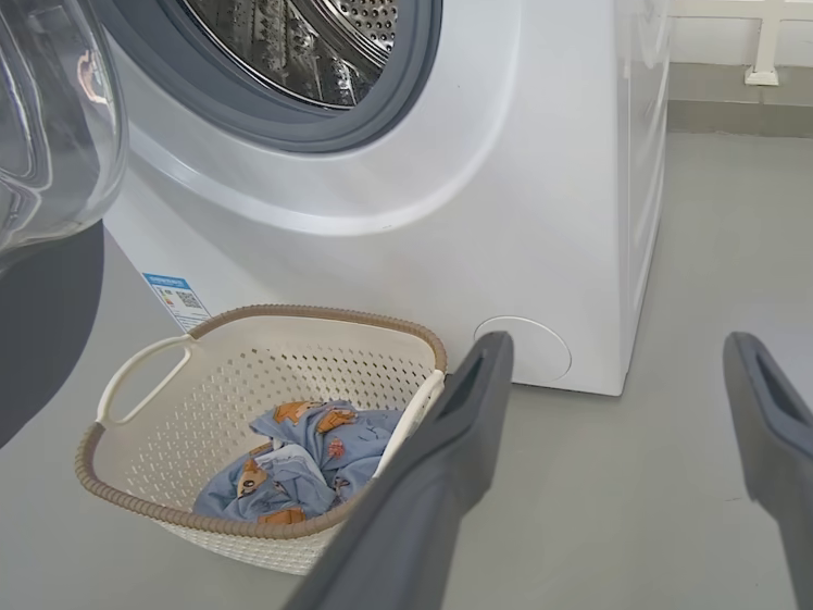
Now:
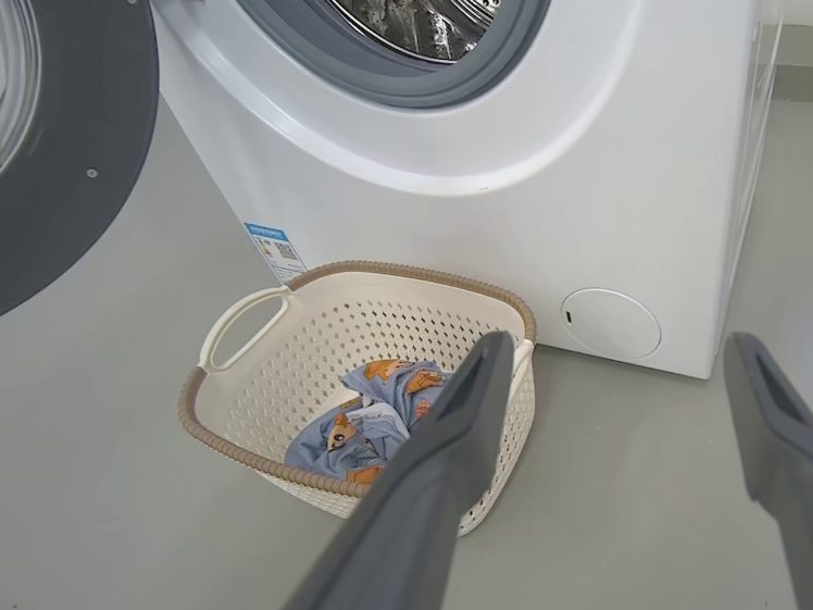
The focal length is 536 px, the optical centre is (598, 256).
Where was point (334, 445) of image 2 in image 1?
[243, 491]
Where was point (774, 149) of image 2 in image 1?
[678, 177]
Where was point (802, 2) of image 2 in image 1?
[698, 42]
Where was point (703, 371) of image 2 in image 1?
[615, 388]
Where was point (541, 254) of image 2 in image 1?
[449, 287]
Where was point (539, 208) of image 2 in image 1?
[442, 242]
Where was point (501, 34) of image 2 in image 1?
[394, 79]
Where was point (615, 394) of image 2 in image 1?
[532, 418]
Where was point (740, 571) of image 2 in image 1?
[653, 575]
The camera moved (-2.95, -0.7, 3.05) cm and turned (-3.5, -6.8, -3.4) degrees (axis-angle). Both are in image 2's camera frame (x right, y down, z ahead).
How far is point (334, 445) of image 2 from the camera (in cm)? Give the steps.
In image 1: (243, 491)
Lens distortion: too large to triangulate
Depth by eye ~ 45.3 cm
